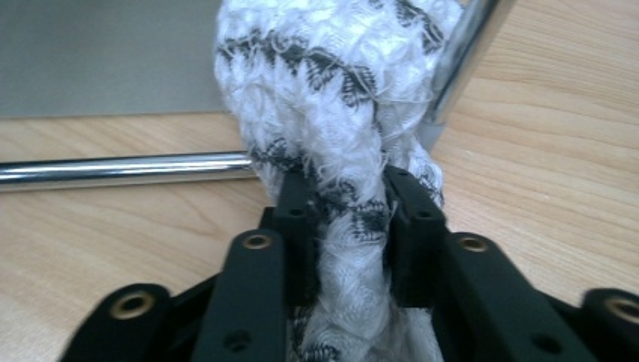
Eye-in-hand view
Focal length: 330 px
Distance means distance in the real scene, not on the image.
Input: Straight-line distance, pixel (541, 261) to pixel (265, 127)? A rough figure will do.
Output: about 4 inches
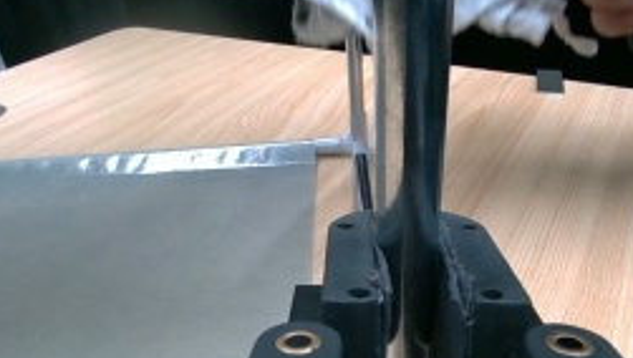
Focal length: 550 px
Input: Straight-line distance, pixel (409, 21) to pixel (356, 336)? A rough figure will do.
Output: about 2 inches
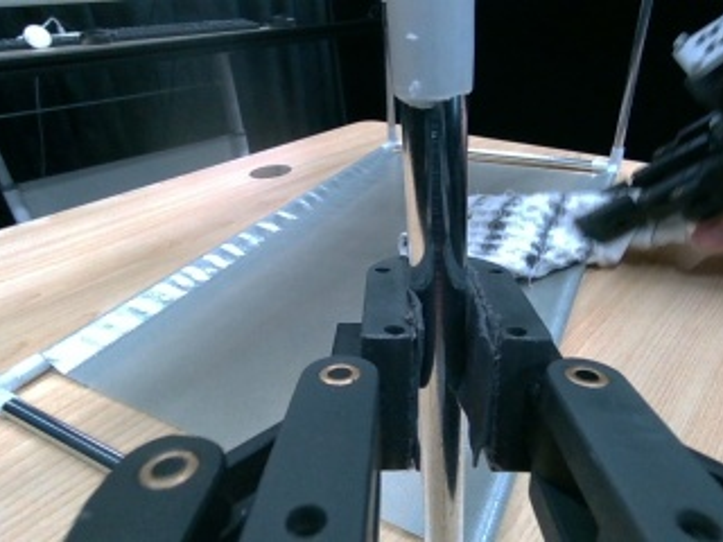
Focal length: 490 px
Input: Straight-line distance, pixel (179, 195) to pixel (681, 355)? A rough figure will do.
Output: about 19 inches
